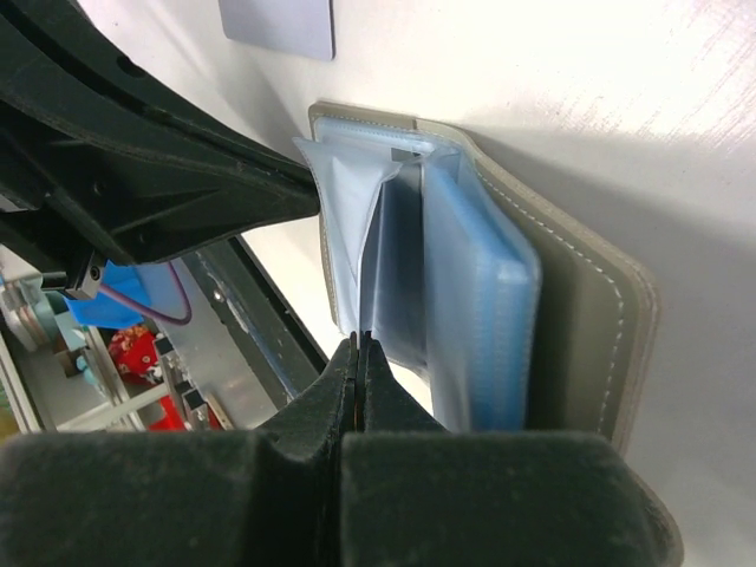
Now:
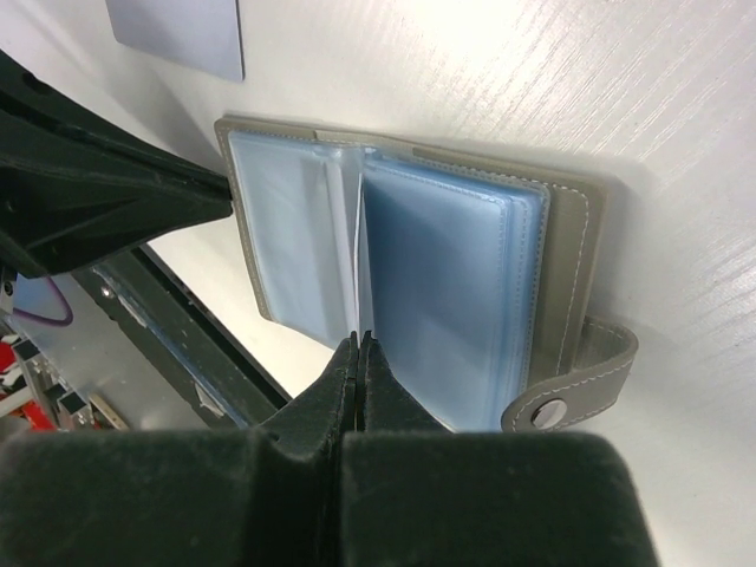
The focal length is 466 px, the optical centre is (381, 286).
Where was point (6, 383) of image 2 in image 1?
[156, 374]
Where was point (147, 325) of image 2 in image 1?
[248, 331]
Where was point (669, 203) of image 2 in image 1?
out of view
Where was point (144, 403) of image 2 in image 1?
[247, 408]
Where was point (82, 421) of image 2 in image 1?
[200, 417]
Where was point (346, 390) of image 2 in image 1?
on the gripper
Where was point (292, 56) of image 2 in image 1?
[383, 19]
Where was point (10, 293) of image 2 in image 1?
[96, 278]
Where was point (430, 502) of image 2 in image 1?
on the gripper
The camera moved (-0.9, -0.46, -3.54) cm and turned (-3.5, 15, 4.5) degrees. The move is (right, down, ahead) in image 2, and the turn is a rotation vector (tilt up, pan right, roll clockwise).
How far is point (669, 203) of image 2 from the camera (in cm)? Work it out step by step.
In image 1: out of view, so can't triangulate
Depth ≈ 11.3 cm
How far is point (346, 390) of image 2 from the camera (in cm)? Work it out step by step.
In image 1: it moves with the camera, so can't triangulate
Depth ≈ 9.9 cm
